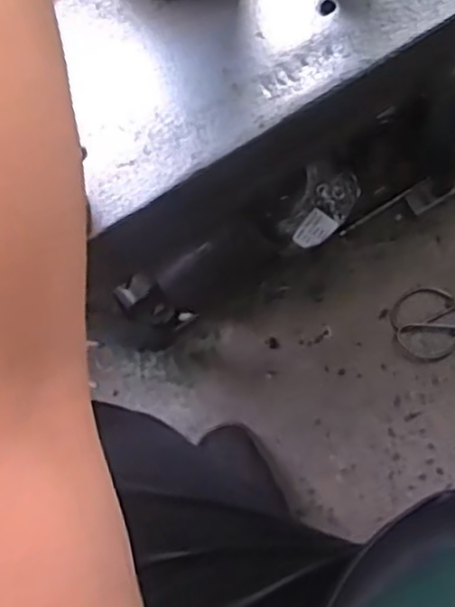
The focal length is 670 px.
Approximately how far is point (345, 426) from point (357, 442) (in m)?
0.024

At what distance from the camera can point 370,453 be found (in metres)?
0.892

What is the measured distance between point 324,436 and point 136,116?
536 mm

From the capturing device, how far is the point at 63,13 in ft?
1.750

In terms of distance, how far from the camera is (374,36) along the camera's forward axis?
1.595ft

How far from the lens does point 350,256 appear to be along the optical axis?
2.969 ft

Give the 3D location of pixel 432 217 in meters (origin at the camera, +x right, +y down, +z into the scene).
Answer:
(0.289, -0.119, 0.897)

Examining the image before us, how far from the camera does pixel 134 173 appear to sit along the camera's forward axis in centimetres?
50.6

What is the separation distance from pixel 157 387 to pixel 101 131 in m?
0.488

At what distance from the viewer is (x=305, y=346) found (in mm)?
913

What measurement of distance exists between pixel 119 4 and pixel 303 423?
57.8 cm

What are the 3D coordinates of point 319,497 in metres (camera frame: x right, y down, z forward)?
(0.124, 0.236, 0.896)

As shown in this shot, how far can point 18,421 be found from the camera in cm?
21.4

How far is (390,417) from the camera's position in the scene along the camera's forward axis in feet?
2.916

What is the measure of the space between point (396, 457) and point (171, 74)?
590mm

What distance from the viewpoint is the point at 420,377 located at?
886mm

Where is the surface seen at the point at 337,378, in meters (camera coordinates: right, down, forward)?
(0.150, 0.094, 0.900)
